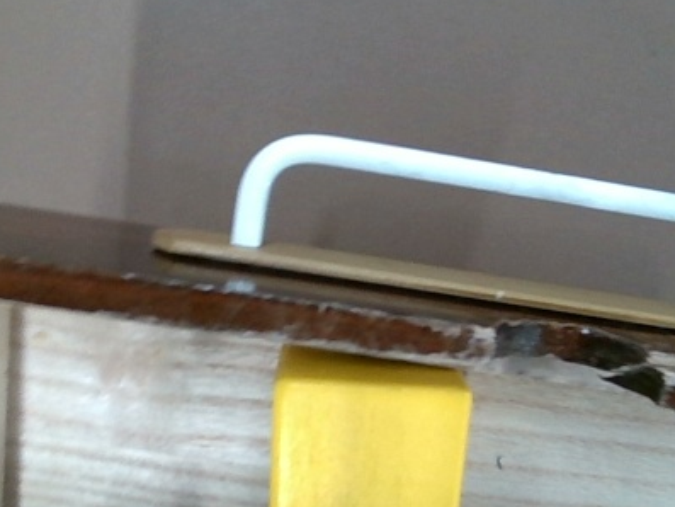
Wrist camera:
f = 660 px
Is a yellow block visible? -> yes
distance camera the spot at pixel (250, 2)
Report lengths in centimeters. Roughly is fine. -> 29cm
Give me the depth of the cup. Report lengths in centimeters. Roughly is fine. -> I don't see any cup in this image.
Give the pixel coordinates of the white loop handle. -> (544, 187)
